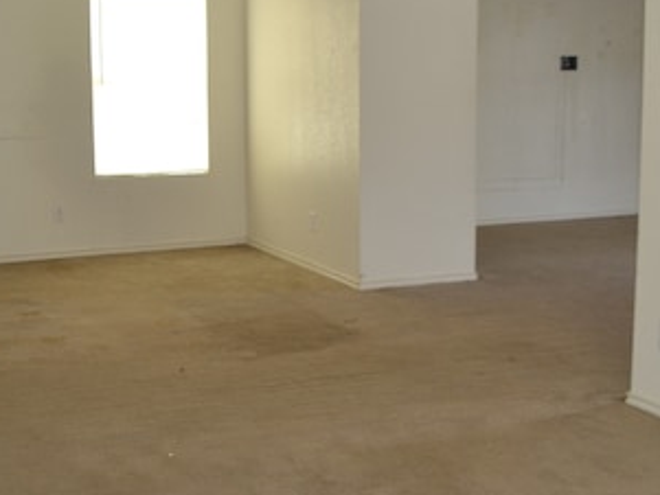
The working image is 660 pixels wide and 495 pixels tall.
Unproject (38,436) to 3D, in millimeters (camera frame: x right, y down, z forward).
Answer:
(-1118, 726, 4169)

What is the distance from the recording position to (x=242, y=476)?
3793 mm

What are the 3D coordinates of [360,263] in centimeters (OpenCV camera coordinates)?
(19, 10, 674)

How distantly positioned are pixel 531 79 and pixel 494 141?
63cm

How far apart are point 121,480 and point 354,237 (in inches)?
129

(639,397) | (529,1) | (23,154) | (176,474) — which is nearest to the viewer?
(176,474)

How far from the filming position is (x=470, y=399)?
15.2ft

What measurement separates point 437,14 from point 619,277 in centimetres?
206

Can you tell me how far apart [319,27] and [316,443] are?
11.8 ft

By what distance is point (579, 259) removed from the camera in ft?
25.2

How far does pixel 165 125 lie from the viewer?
8128mm

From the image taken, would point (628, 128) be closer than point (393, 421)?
No

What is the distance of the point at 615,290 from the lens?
6.72m

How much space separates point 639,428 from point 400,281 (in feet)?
8.92

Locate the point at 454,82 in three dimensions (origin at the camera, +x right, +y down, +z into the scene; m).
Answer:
(0.78, -1.04, 6.83)

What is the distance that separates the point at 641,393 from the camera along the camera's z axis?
4.54 meters

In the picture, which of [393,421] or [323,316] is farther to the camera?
[323,316]

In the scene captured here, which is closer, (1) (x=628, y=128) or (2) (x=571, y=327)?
(2) (x=571, y=327)

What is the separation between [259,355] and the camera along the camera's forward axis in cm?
530

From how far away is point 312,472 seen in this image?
3835 millimetres

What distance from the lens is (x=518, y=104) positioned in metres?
9.24

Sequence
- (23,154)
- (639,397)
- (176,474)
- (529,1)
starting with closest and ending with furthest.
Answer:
(176,474) < (639,397) < (23,154) < (529,1)

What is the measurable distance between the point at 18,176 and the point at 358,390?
393cm
